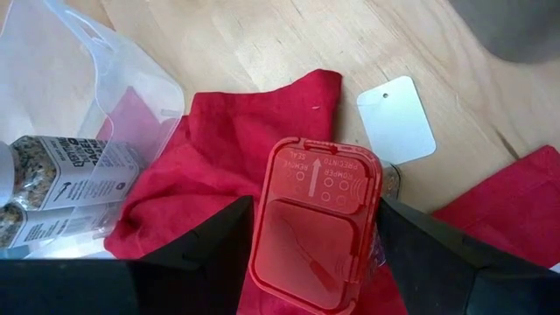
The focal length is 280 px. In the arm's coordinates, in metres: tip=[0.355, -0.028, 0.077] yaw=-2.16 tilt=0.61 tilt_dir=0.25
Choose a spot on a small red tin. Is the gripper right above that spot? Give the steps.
Small red tin: pixel (317, 222)
Going straight down, the gripper lands at: (308, 209)
Gap right in the picture ≈ 0.005 m
Gap up in the picture ≈ -0.004 m
Picture right, in the arm's axes = (cos(yaw), sin(yaw)) = (cos(-2.16), sin(-2.16)) = (-0.556, -0.831)
Picture up, in the arm's axes = (-sin(yaw), cos(yaw)) = (0.831, -0.556)
Move = gap right × picture right + gap up × picture up = 0.005 × (-0.556, -0.831) + (-0.004) × (0.831, -0.556) = (-0.006, -0.002) m
Target = tip + move = (0.355, -0.028) + (-0.006, -0.002) = (0.349, -0.030) m
Length of the move = √((-0.006)² + (-0.002)²) = 0.006 m
Lined up (within 0.02 m)? 0.006 < 0.02, so yes
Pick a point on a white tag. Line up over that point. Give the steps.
White tag: pixel (395, 118)
Going straight down, the gripper lands at: (308, 209)
Gap right in the picture ≈ 0.024 m
Gap up in the picture ≈ 0.049 m
Picture right, in the arm's axes = (cos(yaw), sin(yaw)) = (cos(-2.16), sin(-2.16)) = (-0.556, -0.831)
Picture up, in the arm's axes = (-sin(yaw), cos(yaw)) = (0.831, -0.556)
Move = gap right × picture right + gap up × picture up = 0.024 × (-0.556, -0.831) + 0.049 × (0.831, -0.556) = (0.027, -0.047) m
Target = tip + move = (0.355, -0.028) + (0.027, -0.047) = (0.382, -0.075) m
Length of the move = √(0.027² + (-0.047)²) = 0.054 m
Lined up before the move (within 0.02 m)? 0.054 ≥ 0.02, so no
